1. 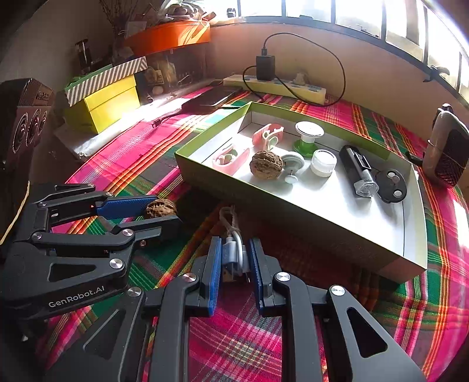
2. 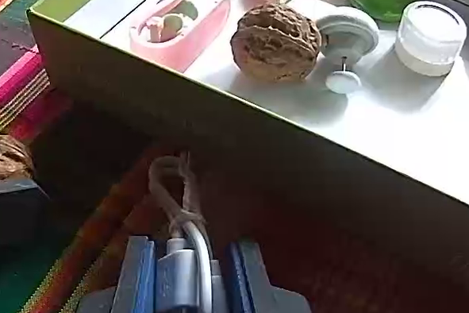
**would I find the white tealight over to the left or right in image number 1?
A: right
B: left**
A: right

